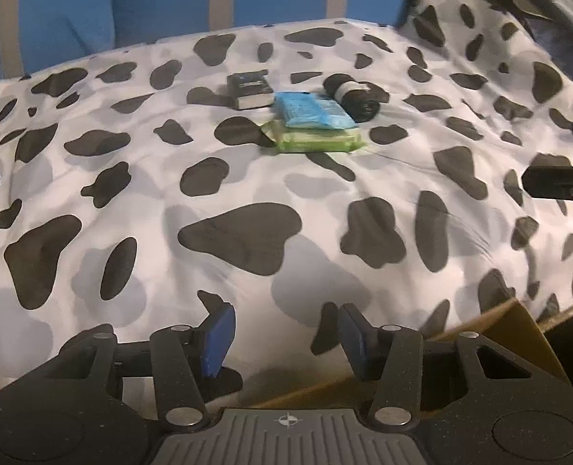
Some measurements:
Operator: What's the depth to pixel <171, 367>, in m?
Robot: It's roughly 0.079 m from the lens.
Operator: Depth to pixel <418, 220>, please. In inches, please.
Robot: About 13.1 in from the camera.
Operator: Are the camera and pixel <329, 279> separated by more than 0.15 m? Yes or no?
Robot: Yes
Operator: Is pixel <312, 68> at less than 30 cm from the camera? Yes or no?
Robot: No
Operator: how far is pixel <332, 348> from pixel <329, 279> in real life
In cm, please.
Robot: Around 5.8 cm.
